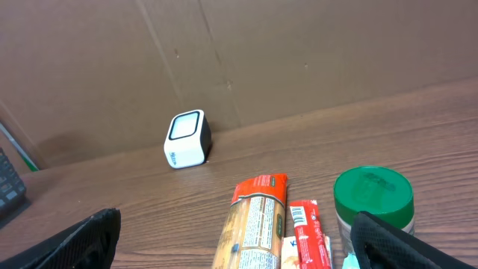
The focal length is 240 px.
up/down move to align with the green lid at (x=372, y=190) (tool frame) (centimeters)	6.8 down
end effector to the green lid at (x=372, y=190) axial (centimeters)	10.9
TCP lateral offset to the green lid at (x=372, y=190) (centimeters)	12.4 right
